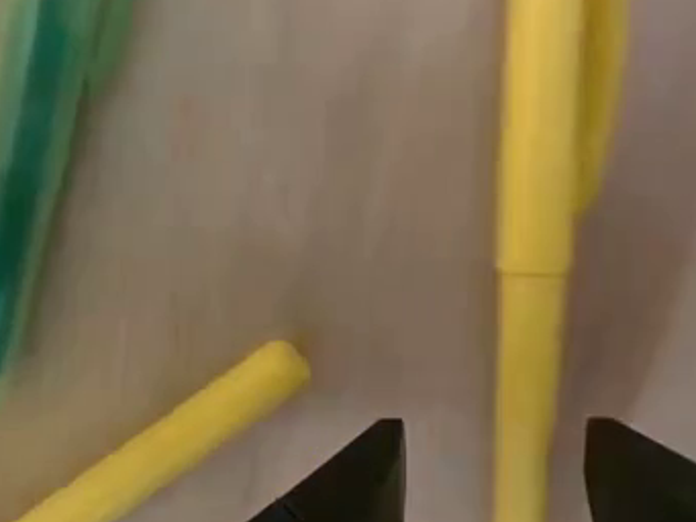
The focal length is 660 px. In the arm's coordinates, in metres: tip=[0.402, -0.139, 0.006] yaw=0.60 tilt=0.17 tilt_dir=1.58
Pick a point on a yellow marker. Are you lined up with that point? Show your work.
Yellow marker: pixel (525, 315)
Spot straight below the gripper: (493, 437)
Error right in the image: about 0.004 m
Error up in the image: about 0.022 m
Image right, in the arm's axes = (cos(yaw), sin(yaw)) = (cos(0.60), sin(0.60)) = (0.825, 0.565)
Image up, in the arm's axes = (-sin(yaw), cos(yaw)) = (-0.565, 0.825)
Move = error right * image right + error up * image up = 0.004 * (0.825, 0.565) + 0.022 * (-0.565, 0.825) = (-0.009, 0.020) m
New position = tip + move = (0.402, -0.139) + (-0.009, 0.020) = (0.393, -0.119) m
Length of the move = sqrt((-0.009)^2 + 0.020^2) = 0.022 m
Lined up (within 0.02 m)? 0.022 >= 0.02, so no
